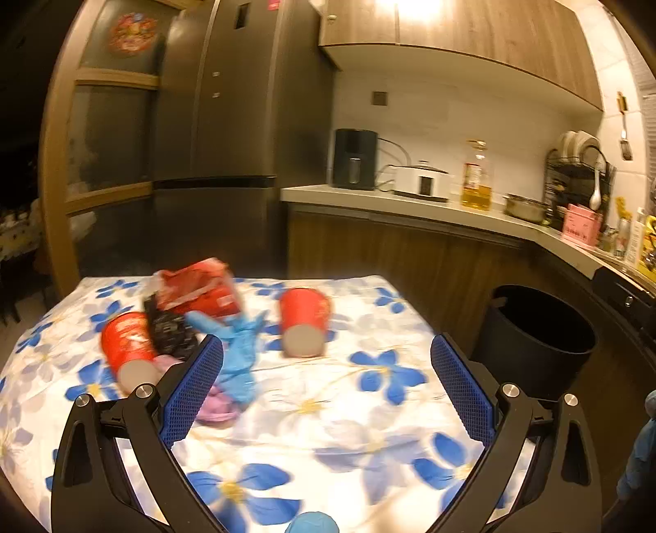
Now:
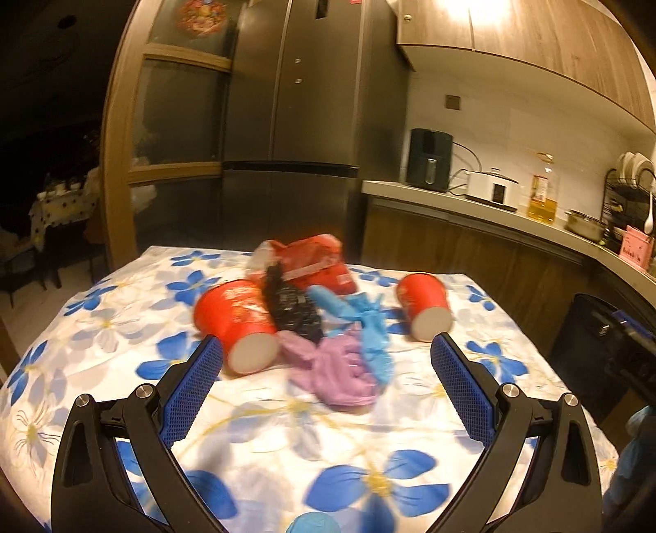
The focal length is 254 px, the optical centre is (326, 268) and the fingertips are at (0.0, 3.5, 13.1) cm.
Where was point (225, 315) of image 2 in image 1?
[115, 346]
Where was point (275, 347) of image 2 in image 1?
[151, 370]
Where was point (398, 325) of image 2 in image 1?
[278, 341]
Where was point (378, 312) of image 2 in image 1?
[254, 331]
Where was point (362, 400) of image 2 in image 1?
[217, 417]
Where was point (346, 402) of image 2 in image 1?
[204, 418]
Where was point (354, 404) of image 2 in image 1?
[212, 420]
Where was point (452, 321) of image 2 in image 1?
[334, 332]
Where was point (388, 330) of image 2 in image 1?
[267, 347]
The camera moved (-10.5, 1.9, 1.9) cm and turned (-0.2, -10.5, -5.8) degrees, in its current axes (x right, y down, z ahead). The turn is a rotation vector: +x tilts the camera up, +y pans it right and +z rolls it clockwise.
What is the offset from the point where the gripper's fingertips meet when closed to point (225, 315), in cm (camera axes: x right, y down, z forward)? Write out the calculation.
Match in image 1: (115, 346)
Lens distortion: too large to triangulate
Depth ~ 21.8 cm
Right of the camera ~ -9.3 cm
Down from the camera ~ 4.4 cm
Offset = (right, down, depth) - fingertips = (-9.3, 4.4, 21.8) - (0.0, 3.5, 13.1) = (-9.3, 0.9, 8.7) cm
Between the fingers? no
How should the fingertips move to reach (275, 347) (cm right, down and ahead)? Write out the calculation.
Match in image 1: (151, 370)
Lens distortion: too large to triangulate
Depth ~ 22.1 cm
Right of the camera ~ -4.6 cm
Down from the camera ~ 7.2 cm
Offset = (right, down, depth) - fingertips = (-4.6, 7.2, 22.1) - (0.0, 3.5, 13.1) = (-4.6, 3.7, 9.0) cm
Between the fingers? no
